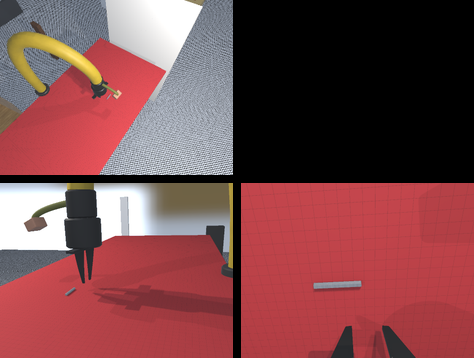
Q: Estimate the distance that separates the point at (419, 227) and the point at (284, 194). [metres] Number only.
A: 0.106
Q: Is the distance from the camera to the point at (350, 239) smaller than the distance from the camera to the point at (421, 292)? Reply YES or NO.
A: YES.
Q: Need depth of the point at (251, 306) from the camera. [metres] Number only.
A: 0.168
